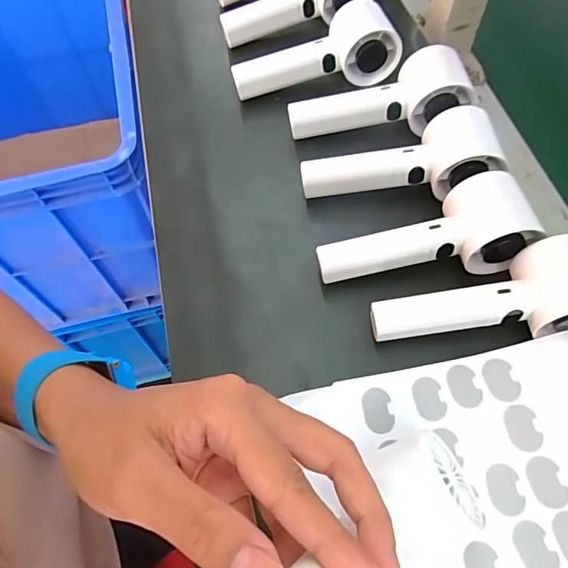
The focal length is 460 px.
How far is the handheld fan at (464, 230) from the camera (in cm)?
34.4
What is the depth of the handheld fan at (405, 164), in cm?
37.6
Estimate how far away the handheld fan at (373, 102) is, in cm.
40.5
